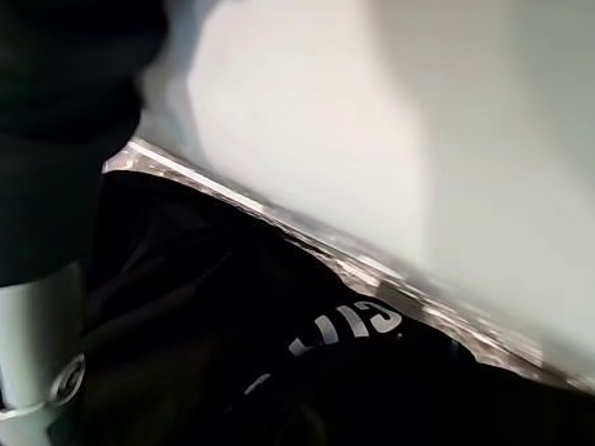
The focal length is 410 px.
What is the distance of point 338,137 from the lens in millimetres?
68

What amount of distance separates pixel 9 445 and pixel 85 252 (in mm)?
57

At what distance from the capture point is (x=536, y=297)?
8.0cm

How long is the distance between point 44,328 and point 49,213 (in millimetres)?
28

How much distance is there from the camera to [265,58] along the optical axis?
62mm

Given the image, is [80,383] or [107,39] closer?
[107,39]

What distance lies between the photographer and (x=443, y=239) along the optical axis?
80 mm

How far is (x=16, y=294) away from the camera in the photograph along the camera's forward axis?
72 mm

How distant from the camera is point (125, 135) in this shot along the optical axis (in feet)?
0.235

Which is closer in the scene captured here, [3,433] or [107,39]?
[107,39]

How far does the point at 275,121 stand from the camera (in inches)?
2.73

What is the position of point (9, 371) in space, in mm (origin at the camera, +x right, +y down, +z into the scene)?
(-63, 33, 81)

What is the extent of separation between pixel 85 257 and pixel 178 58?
4.5 centimetres

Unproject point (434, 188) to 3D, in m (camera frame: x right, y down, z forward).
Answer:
(0.022, -0.006, 0.072)

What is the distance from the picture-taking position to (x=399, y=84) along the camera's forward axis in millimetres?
59

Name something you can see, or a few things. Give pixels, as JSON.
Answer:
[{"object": "black garment", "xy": [342, 329]}]

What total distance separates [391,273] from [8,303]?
8.2cm
